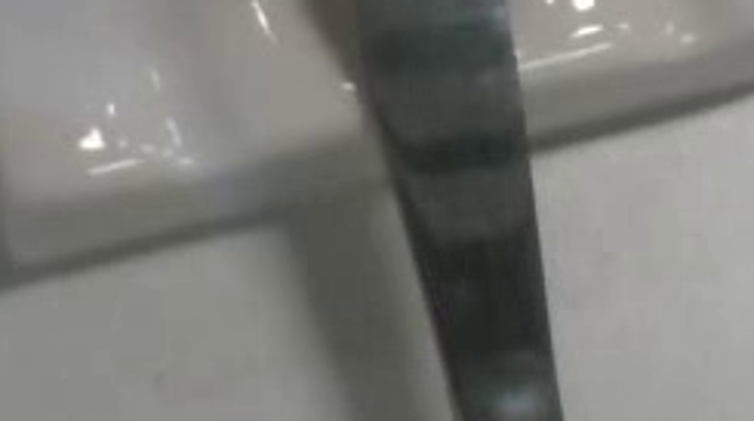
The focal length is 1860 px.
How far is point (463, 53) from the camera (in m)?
0.209
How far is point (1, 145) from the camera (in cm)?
20.5
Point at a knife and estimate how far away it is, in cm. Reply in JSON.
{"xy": [438, 47], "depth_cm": 20.9}
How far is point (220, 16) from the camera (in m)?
0.212
